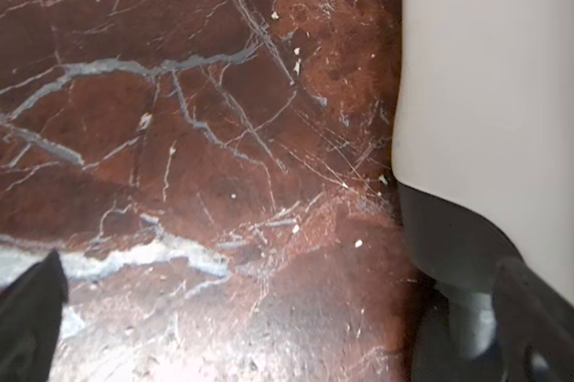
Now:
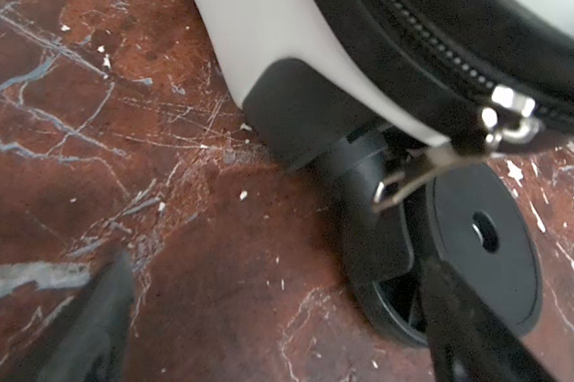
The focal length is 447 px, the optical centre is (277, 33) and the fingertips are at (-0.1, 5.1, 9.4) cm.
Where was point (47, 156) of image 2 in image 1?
[226, 147]
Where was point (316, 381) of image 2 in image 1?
out of view
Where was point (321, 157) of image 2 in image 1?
[455, 288]
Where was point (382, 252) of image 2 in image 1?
out of view
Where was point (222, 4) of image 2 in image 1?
[448, 108]
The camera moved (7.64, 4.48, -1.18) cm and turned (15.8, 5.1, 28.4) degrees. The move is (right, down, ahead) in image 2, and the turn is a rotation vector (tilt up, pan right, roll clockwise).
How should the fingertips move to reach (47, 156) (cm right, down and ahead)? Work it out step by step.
Match in image 1: (226, 147)
Lens distortion: small
With the camera's turn undone = (226, 147) rotated by (-15.8, -5.1, -28.4) degrees = (279, 312)
Disparity in x = 279 - 47 = 232 px
Pixels from centre = 279 - 277 = 2 px
Depth = (focal length * move right - pixels from centre * move ahead) / disparity = (447 * 7.64 - 2 * (-1.18)) / 232 = (3415.08 - (-2.36)) / 232 = 3417.44 / 232 = 14.7 cm
Right of the camera: about -7.6 cm
Down from the camera: about 3.8 cm
From the fingertips = (right, down, depth) - fingertips = (-7.6, 3.8, 14.7) - (-0.1, 5.1, 9.4) = (-7.5, -1.3, 5.3) cm
Between the fingers? no
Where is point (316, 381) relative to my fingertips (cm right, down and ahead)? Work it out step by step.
Match in image 1: out of view, so can't triangulate
Depth: about 14.8 cm
Right of the camera: about 1.3 cm
Down from the camera: about 10.8 cm
From the fingertips = (right, down, depth) - fingertips = (1.3, 10.8, 14.8) - (-0.1, 5.1, 9.4) = (1.4, 5.7, 5.4) cm
Between the fingers? no
